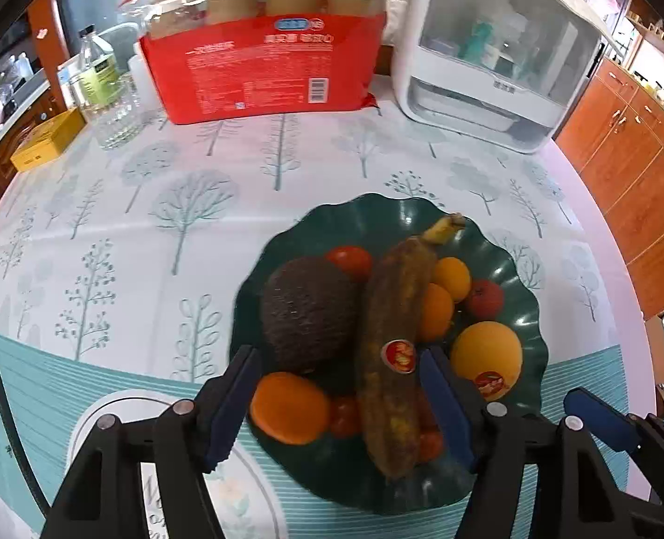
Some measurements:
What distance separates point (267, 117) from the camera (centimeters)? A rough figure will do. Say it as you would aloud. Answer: Thirty-four centimetres.
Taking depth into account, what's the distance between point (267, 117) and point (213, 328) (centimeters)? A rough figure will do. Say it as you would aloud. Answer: Twenty-eight centimetres.
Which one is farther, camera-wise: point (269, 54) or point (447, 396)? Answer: Point (269, 54).
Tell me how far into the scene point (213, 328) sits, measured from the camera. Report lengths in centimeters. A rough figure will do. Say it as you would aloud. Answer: Twenty centimetres.
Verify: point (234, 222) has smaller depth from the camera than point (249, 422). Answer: No.
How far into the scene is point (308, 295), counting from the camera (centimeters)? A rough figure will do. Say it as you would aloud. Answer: Sixteen centimetres.
